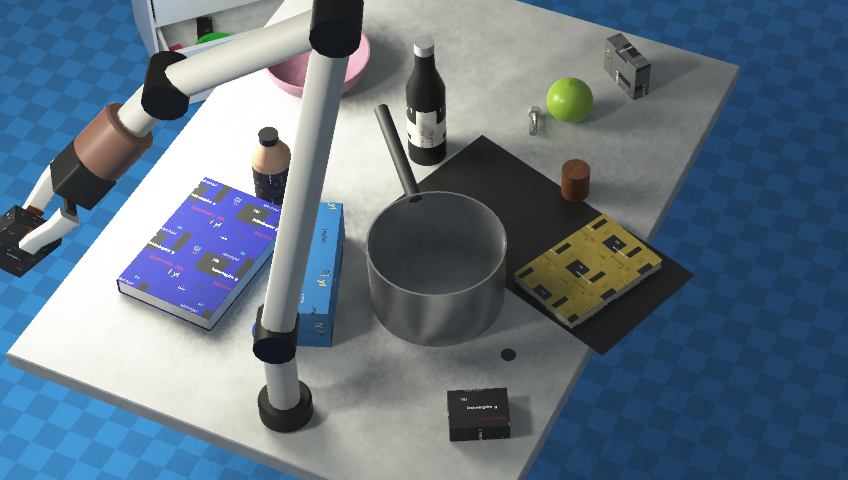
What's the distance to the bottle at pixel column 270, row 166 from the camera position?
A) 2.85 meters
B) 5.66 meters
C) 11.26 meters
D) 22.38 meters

A) 2.85 meters

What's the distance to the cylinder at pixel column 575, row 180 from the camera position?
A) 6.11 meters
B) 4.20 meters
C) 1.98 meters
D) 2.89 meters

D) 2.89 meters

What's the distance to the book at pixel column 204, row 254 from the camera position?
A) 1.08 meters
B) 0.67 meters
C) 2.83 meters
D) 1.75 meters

C) 2.83 meters

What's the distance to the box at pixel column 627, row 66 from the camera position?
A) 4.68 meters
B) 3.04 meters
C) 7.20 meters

B) 3.04 meters

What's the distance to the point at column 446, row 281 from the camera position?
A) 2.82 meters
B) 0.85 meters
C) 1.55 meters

A) 2.82 meters

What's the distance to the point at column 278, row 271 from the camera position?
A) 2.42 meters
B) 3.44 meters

A) 2.42 meters

